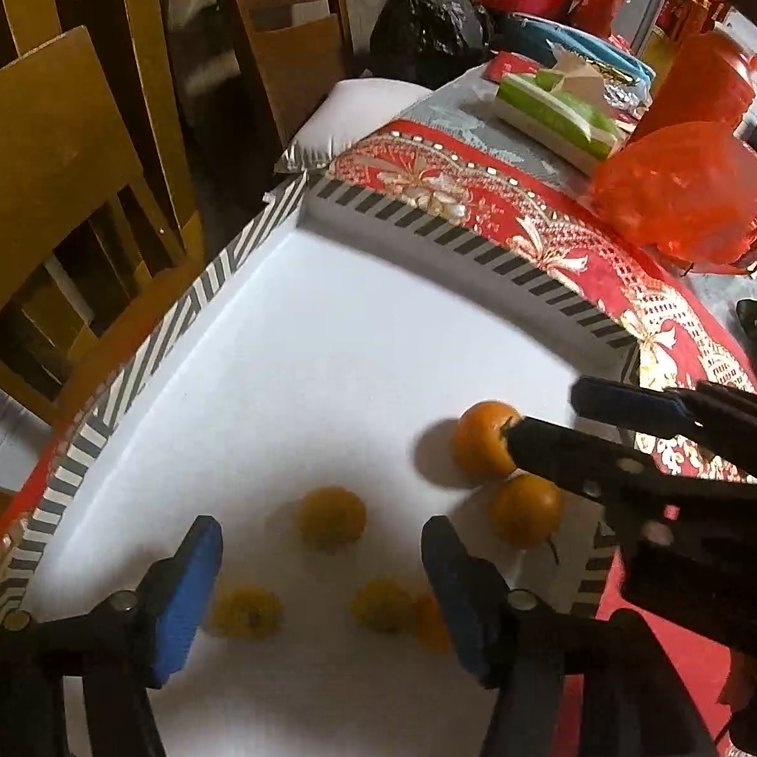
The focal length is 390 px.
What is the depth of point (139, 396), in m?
0.160
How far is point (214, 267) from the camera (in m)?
0.164
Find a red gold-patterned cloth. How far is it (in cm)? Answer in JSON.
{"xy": [440, 175], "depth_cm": 26.0}
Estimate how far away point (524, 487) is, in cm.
14.3
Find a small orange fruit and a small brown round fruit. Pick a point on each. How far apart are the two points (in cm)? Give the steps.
Small orange fruit: pixel (478, 444), depth: about 15.2 cm
Small brown round fruit: pixel (331, 513), depth: about 14.2 cm
Gap in the image plane: about 6.6 cm
Depth gap = 15.2 - 14.2 = 1.0 cm
Distance = sqrt(gap in the image plane^2 + depth gap^2) = sqrt(6.6^2 + 1.0^2) = 6.7 cm
